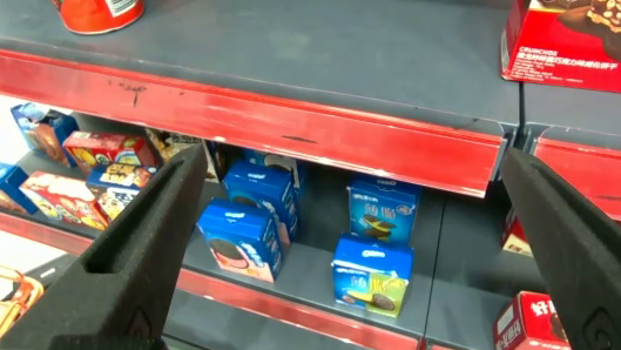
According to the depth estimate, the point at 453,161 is 9.5 inches from the camera.
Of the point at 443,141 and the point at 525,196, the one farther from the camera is the point at 443,141.
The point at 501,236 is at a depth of 24.5 inches.
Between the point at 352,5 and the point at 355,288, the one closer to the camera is the point at 352,5.
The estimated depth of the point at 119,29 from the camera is 13.4 inches.
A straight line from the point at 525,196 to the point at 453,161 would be 5.6 inches long.
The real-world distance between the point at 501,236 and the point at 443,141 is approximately 18.4 inches.
